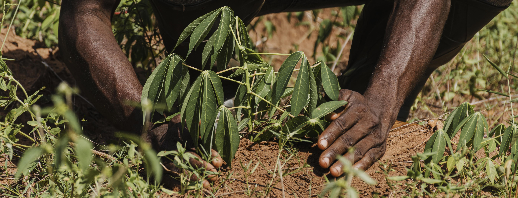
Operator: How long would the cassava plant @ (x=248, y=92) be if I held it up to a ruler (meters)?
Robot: 0.418 m
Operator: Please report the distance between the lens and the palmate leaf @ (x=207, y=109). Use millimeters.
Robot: 909 mm
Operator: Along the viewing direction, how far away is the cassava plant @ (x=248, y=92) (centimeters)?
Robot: 99.1 cm
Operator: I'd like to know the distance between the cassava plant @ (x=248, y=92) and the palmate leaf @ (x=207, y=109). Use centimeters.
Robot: 12.0 cm
